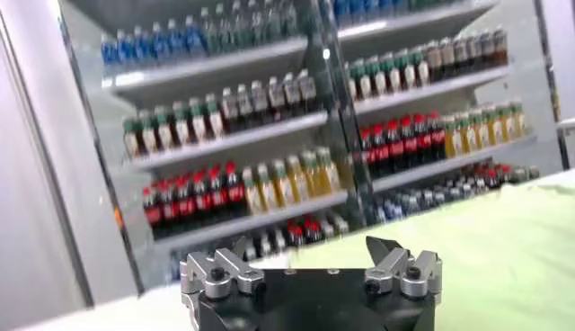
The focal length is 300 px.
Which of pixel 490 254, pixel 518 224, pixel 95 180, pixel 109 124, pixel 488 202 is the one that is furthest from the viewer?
pixel 95 180

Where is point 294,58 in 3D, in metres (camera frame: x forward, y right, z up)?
(1.333, 0.029, 0.504)

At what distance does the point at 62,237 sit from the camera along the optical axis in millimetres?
1702

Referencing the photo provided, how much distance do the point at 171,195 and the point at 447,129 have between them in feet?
4.093

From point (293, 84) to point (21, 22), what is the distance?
150.9 centimetres

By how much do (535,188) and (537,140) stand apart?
1.117 metres

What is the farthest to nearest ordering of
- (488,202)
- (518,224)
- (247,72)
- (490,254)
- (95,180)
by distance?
(95,180) → (247,72) → (488,202) → (518,224) → (490,254)

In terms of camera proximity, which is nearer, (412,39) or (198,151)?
(198,151)

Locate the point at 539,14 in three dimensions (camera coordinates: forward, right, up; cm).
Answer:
(131.4, 112.4, 69.2)

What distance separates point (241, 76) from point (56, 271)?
5.136 ft

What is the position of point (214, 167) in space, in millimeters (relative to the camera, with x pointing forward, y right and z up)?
(1304, -323, 11)

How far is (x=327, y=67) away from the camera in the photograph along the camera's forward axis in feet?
3.960

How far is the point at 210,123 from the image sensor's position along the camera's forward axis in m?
1.214

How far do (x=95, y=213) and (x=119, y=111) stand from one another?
0.798 meters

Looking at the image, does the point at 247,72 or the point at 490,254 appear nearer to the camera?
the point at 490,254

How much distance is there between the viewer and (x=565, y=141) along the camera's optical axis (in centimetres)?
131.4

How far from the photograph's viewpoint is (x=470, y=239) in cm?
45.4

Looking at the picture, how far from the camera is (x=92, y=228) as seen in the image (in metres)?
1.708

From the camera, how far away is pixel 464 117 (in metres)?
1.391

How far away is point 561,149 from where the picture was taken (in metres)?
1.347

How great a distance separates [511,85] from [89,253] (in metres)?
2.483

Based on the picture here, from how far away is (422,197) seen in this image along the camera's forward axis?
1.379m

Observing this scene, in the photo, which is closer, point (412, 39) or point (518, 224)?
point (518, 224)
